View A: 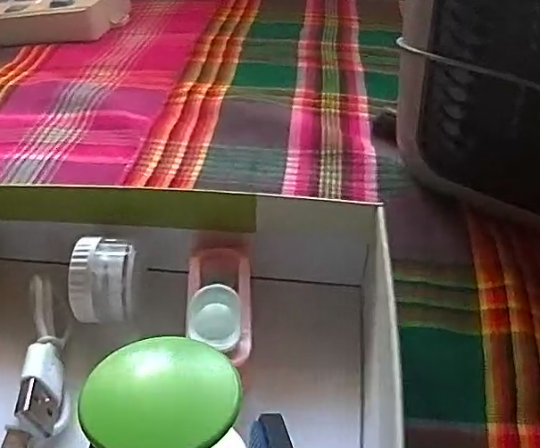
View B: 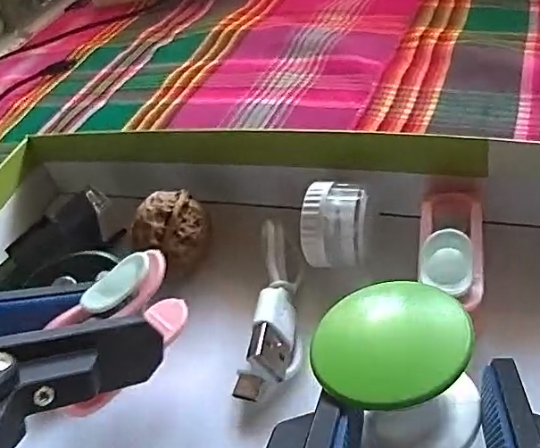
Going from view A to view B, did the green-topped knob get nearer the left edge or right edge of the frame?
right edge
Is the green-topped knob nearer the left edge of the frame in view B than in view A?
no
